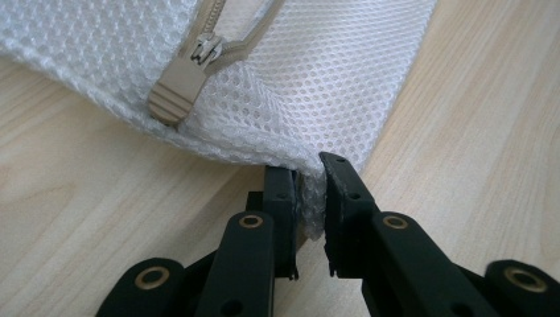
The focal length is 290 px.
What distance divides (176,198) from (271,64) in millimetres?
68

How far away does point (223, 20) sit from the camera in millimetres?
125

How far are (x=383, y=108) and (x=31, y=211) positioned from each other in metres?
0.138

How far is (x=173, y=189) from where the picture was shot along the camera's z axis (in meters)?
0.109

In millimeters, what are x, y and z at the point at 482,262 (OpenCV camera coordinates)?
(83, 43, 117)

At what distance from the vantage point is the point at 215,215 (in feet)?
0.355

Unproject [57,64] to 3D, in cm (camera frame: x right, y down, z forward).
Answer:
(-7.6, -3.2, 9.7)

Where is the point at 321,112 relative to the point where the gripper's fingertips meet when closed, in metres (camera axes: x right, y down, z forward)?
(0.007, -0.026, 0.002)

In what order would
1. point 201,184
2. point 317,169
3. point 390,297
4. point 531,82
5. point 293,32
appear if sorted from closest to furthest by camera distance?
point 390,297 → point 317,169 → point 201,184 → point 293,32 → point 531,82

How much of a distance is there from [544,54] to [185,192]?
20.8 centimetres

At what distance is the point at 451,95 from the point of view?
0.144 metres

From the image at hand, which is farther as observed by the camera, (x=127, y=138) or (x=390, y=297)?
(x=127, y=138)

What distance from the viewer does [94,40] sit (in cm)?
9.9

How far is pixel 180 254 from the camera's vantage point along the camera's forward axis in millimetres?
102

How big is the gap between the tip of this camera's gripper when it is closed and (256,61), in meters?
0.054

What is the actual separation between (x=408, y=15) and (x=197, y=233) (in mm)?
153

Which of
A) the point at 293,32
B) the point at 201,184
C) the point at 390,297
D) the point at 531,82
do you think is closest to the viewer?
the point at 390,297

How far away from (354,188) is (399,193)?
0.055 metres

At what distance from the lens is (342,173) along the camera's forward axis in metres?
0.085

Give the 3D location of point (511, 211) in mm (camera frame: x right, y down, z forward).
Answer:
(103, 24, 127)

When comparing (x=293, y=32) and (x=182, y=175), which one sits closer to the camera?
(x=182, y=175)

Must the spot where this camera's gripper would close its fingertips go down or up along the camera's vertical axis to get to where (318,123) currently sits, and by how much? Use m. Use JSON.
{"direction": "up", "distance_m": 0.021}

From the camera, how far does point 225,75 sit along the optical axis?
0.103 meters

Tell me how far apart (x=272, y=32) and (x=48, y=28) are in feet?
0.276

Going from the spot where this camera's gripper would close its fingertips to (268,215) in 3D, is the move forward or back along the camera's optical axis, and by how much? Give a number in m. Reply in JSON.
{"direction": "back", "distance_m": 0.045}

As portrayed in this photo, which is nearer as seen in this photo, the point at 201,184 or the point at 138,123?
the point at 138,123

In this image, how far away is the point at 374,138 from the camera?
0.377 ft
